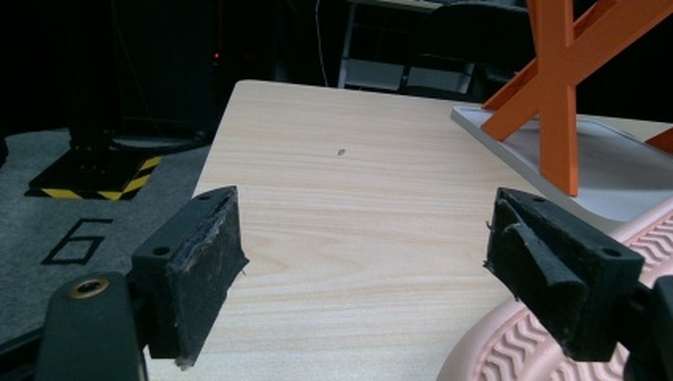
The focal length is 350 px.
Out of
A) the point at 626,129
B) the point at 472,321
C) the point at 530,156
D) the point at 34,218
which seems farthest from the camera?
the point at 34,218

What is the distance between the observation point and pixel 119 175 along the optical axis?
4.266 feet

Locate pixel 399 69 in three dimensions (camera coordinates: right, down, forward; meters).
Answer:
(0.355, -0.693, 1.959)

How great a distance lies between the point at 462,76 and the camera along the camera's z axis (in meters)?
1.895

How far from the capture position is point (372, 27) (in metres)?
2.032

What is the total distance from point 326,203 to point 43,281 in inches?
39.08

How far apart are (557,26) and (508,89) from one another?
0.173 m

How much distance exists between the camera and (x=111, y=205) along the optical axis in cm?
115.7

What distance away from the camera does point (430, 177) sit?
29.8 centimetres

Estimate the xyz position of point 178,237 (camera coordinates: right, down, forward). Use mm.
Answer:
(-32, 9, 70)

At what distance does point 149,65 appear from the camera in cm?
144.6

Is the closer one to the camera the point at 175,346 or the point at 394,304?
the point at 175,346

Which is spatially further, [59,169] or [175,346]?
[59,169]

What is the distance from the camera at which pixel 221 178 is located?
9.83 inches

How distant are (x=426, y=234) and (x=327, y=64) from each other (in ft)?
6.795

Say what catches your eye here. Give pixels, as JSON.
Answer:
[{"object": "ribbed sole", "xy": [548, 350]}]

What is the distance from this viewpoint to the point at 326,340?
5.85 inches

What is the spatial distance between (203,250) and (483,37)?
1.150m
